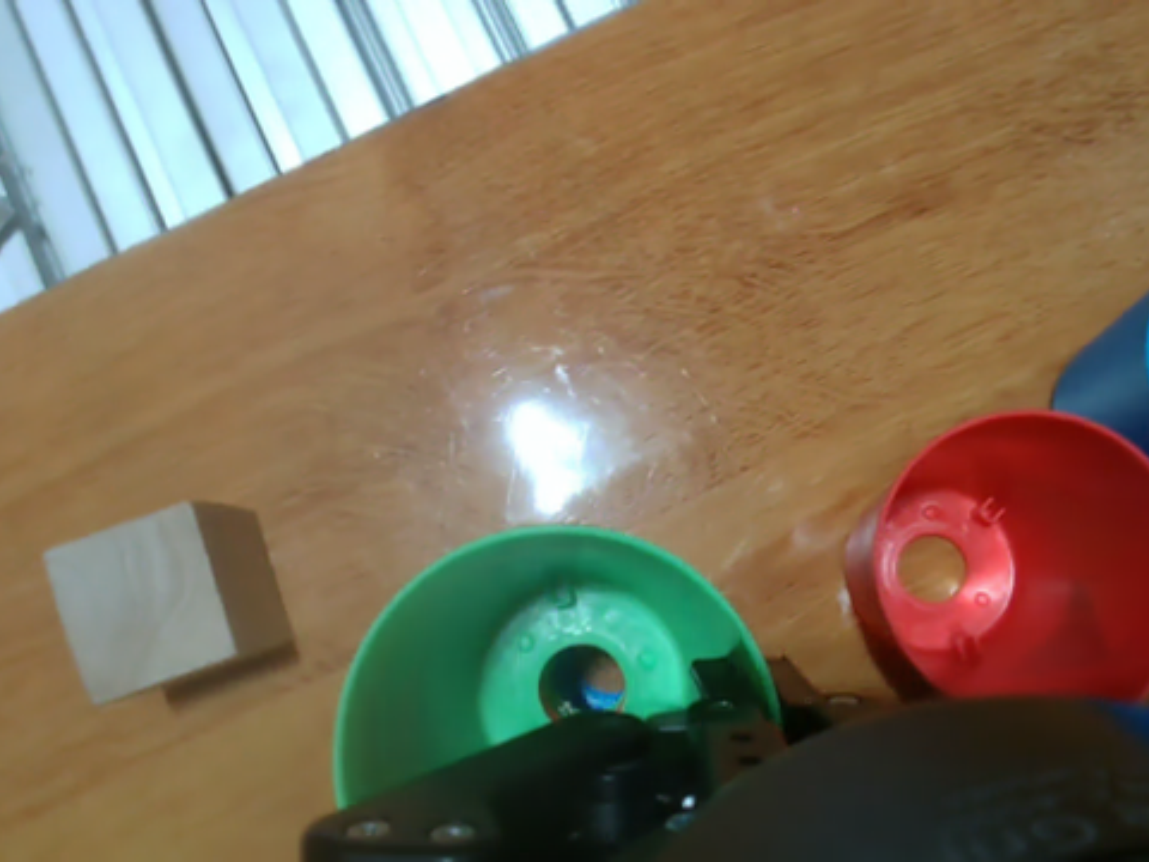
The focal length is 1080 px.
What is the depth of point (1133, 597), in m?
0.28
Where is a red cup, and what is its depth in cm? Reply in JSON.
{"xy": [1056, 511], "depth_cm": 31.6}
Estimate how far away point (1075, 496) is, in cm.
30.0
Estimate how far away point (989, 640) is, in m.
0.34
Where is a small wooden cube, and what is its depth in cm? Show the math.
Position in the image: (168, 597)
Edge pixels: (66, 627), (269, 563)
Apparent size = sqrt((269 - 66)**2 + (627 - 563)**2) = 213 px
Actual size ~ 6.4 cm
Distance = focal length * actual size / apparent size = 1080 * 6.4 / 213 = 32.5 cm
